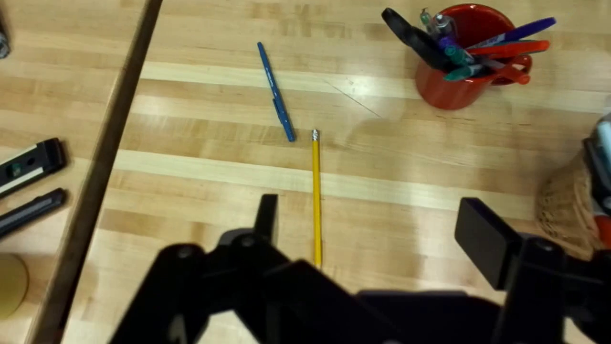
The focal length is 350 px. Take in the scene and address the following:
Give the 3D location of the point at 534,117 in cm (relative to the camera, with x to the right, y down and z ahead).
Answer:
(26.7, -6.3, 40.8)

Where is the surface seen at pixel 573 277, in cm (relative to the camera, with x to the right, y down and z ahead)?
(8.2, 3.3, 10.8)

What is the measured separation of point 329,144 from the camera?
1.412 feet

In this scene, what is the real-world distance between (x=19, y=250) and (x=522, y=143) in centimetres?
62.8

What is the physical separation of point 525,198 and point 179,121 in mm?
427

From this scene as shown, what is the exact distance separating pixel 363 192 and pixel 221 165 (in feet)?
0.592

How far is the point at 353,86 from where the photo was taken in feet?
1.459

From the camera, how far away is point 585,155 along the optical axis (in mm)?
267

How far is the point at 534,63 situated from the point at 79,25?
2.045ft

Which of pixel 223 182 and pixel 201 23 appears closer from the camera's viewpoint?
pixel 223 182

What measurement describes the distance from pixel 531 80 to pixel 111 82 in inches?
21.44

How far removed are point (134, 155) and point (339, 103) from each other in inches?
10.80

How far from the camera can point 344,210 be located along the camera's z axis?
408mm

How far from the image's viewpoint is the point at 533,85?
0.417 m

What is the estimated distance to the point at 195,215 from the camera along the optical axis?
1.407 feet

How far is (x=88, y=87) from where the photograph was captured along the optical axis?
488 mm

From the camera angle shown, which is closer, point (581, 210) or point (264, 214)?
point (264, 214)

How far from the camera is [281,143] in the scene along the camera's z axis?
43.8 centimetres

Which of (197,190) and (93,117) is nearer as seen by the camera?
(197,190)

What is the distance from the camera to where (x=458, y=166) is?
0.405 metres

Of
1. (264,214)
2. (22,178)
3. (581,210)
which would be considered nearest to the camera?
(264,214)

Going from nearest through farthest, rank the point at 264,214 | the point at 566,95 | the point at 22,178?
1. the point at 264,214
2. the point at 566,95
3. the point at 22,178

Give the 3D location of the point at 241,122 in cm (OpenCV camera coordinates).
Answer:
(-8.3, -6.4, 45.1)
